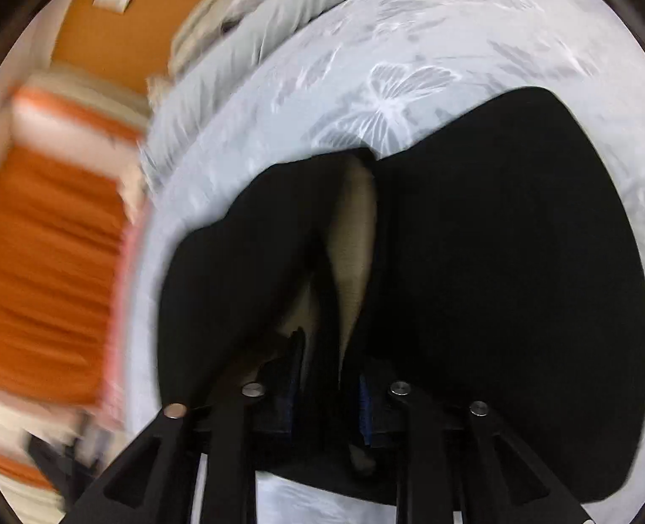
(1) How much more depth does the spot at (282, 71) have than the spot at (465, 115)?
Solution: 270 millimetres
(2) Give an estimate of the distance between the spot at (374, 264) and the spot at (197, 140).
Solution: 895 millimetres
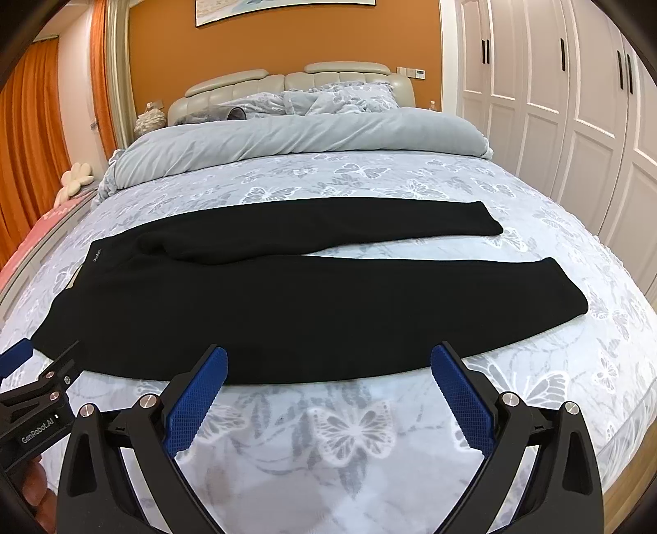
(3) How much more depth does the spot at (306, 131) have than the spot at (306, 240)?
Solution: 433 millimetres
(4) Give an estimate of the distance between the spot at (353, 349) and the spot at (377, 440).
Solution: 90 millimetres
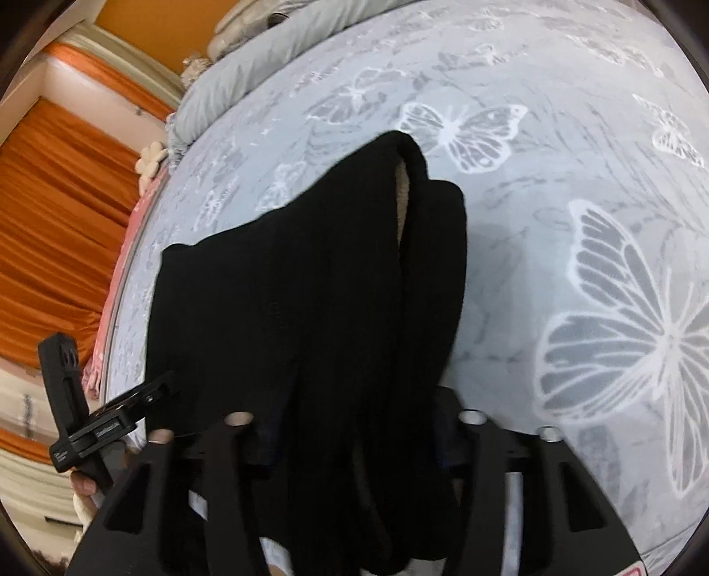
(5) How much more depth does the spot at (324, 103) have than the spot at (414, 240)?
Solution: 183 millimetres
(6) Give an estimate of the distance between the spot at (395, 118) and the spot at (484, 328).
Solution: 198 millimetres
